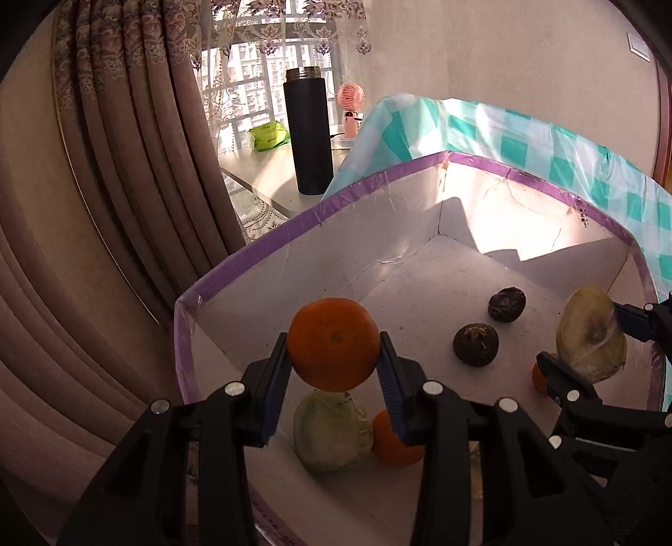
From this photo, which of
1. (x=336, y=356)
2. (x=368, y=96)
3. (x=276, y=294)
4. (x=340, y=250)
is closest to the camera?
(x=336, y=356)

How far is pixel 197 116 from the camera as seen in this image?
0.467 metres

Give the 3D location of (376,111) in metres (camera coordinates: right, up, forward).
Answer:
(0.043, 0.171, 0.228)

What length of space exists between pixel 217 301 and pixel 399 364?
110mm

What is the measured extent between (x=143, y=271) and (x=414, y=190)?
691mm

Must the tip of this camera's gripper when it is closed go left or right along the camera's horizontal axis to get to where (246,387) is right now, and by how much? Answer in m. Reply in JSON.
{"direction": "left", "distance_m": 0.028}

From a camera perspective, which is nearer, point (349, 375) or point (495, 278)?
point (349, 375)

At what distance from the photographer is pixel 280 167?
0.568 metres

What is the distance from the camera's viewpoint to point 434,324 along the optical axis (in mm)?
229

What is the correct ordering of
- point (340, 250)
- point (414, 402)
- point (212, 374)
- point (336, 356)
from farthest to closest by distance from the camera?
point (340, 250) → point (212, 374) → point (336, 356) → point (414, 402)

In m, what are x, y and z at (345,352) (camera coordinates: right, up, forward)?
(0.004, -0.029, 0.097)

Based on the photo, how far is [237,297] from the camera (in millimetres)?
156

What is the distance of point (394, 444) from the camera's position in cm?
13.0

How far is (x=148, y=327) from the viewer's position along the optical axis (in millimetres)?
566

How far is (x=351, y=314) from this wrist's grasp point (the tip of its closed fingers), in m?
0.033

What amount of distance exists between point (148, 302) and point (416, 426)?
78.9cm

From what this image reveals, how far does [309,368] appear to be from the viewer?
0.098m

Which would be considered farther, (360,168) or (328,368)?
(360,168)

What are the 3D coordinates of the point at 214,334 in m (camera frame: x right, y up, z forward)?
(-0.077, -0.037, 0.150)

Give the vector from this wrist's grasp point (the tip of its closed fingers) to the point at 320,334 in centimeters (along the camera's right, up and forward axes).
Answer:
(-0.5, 1.2, -3.2)

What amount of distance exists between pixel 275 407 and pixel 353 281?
0.176 metres

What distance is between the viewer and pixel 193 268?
66.0 centimetres

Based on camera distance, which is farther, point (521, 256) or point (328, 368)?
point (521, 256)

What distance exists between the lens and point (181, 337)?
0.352 feet

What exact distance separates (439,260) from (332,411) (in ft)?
0.700

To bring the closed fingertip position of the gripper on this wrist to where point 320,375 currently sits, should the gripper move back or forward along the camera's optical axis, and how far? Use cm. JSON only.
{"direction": "back", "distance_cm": 3.3}

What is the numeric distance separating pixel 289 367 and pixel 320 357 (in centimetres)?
1.6
